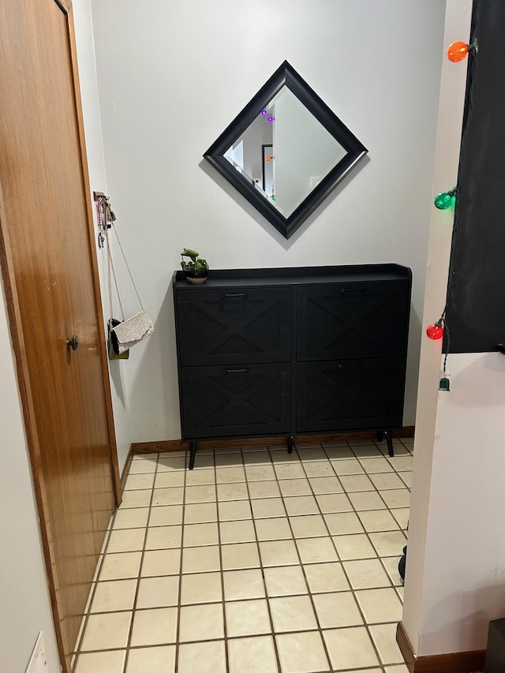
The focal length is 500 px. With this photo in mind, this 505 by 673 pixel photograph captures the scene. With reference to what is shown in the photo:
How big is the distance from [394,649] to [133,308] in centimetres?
196

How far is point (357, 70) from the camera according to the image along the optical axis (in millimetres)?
2592

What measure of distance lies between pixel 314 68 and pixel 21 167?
1802 millimetres

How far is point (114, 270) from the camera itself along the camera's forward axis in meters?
2.64

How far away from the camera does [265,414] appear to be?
8.87 ft

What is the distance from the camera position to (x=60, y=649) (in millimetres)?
1459

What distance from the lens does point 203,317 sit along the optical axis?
2523mm

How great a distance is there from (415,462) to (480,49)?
1.09m

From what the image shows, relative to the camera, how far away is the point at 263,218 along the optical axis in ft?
8.87

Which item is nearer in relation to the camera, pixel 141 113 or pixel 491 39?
pixel 491 39

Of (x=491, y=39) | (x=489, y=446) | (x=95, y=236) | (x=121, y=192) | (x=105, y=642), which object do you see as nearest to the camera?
(x=491, y=39)

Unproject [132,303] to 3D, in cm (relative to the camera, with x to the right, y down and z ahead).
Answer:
(-66, -18, 271)

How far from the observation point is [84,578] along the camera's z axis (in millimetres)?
1795

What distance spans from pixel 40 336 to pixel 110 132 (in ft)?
4.94

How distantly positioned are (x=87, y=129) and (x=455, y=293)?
5.73 ft

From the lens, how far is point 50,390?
1.49 metres

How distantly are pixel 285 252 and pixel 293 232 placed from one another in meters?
0.12

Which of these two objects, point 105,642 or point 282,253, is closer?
point 105,642

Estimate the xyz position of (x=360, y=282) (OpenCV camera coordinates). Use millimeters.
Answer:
(556, -277, 2561)

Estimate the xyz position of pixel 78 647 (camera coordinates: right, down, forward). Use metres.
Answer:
(-0.57, 1.02, 1.63)

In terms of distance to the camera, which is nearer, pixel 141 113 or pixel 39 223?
pixel 39 223

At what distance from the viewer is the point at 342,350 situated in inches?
105

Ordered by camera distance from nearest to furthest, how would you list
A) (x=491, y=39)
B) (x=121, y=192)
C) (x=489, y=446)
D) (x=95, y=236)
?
1. (x=491, y=39)
2. (x=489, y=446)
3. (x=95, y=236)
4. (x=121, y=192)
